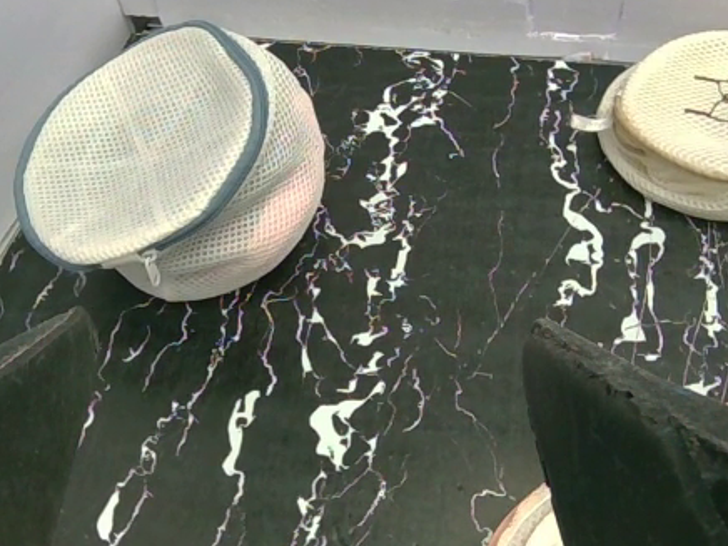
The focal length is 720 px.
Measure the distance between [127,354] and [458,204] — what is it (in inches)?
9.54

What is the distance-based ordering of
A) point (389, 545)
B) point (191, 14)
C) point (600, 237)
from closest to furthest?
1. point (389, 545)
2. point (600, 237)
3. point (191, 14)

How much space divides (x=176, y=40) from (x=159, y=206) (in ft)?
0.382

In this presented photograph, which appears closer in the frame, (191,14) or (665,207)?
(665,207)

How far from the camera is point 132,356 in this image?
44.3cm

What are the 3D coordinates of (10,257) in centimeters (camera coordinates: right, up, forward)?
(-25.2, 1.1, 49.7)

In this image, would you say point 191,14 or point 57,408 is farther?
point 191,14

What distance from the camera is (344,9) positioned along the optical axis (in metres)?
0.625

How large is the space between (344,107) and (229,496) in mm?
316

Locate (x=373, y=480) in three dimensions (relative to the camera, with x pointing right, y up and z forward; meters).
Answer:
(0.004, -0.111, 0.392)

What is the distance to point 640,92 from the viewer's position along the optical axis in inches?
20.22

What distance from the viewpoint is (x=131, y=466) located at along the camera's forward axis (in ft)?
1.312

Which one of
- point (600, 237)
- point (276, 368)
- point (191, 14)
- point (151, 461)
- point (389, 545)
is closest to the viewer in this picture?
point (389, 545)

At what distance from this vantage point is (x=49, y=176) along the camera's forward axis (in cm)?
41.6

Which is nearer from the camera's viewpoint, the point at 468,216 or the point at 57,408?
the point at 57,408

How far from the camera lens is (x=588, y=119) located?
525 mm

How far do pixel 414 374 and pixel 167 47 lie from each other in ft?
0.810

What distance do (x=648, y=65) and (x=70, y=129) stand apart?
40.2 centimetres

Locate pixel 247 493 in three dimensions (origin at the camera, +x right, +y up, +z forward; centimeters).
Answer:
(-6.3, -11.9, 39.0)

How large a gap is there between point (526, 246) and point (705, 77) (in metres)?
0.184

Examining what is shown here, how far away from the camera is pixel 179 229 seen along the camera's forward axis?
1.200 feet

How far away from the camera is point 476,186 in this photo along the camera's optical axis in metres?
0.515

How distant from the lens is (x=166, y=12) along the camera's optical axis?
0.663 m
